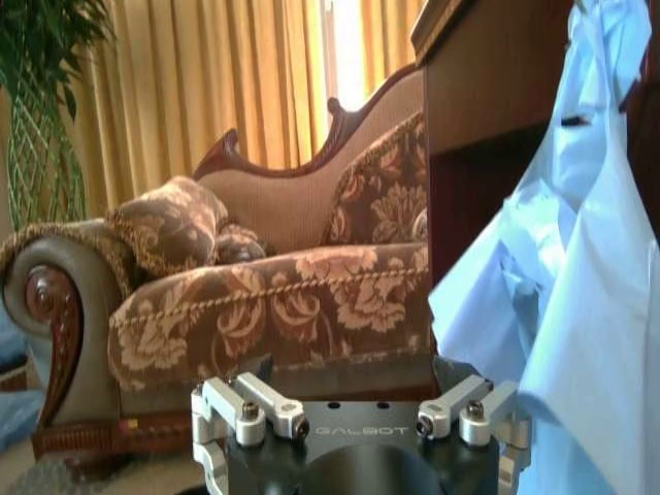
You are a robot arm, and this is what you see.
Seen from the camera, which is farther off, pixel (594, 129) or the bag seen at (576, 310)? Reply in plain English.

The more distant is pixel (594, 129).

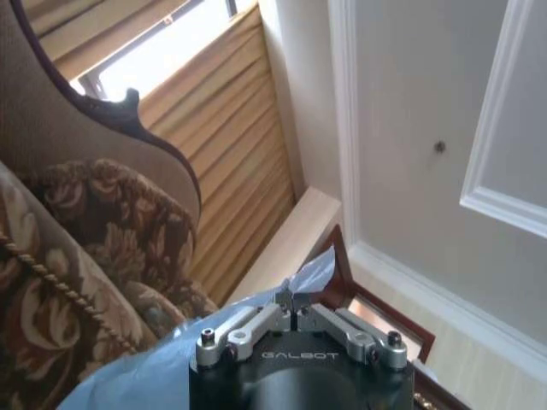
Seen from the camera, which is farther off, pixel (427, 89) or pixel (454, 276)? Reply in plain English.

The more distant is pixel (454, 276).

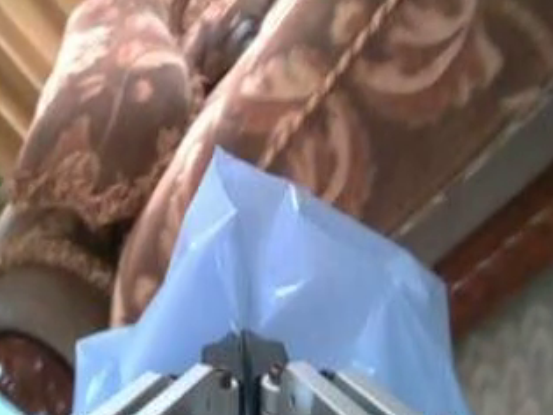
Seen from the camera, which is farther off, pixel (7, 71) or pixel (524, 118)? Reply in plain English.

The more distant is pixel (7, 71).

